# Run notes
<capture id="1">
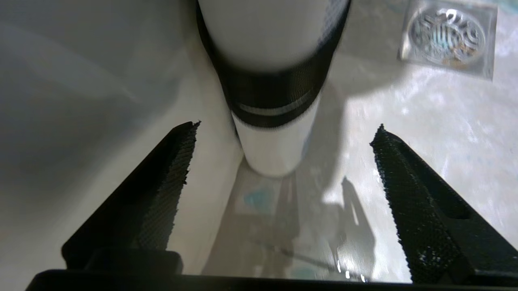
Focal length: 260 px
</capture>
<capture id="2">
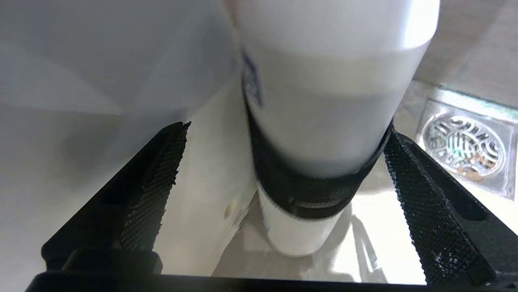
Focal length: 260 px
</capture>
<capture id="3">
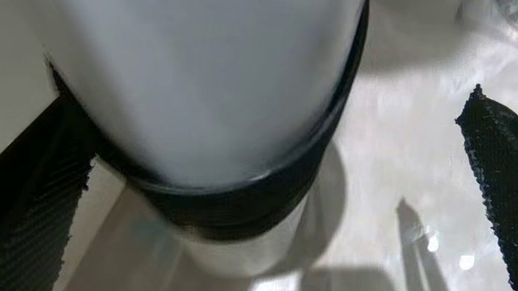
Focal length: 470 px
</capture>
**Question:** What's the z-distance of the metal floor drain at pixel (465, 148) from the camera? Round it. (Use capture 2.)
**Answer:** approx. 27cm

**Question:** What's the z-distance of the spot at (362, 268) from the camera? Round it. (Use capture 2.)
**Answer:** approx. 22cm

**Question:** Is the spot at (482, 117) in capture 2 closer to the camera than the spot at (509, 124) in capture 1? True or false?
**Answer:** false

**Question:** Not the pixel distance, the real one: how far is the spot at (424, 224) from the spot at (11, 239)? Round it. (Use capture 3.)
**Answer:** approx. 21cm

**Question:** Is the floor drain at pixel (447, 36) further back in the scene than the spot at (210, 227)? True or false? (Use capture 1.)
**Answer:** true

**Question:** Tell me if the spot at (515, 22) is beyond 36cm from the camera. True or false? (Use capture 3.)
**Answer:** false

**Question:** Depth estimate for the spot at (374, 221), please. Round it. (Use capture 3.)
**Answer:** approx. 24cm

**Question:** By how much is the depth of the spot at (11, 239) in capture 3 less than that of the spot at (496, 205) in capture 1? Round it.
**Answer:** 15cm

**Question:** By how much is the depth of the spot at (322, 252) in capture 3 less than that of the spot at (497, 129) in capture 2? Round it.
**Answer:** 4cm

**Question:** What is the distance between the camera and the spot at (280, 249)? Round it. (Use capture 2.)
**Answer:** approx. 23cm

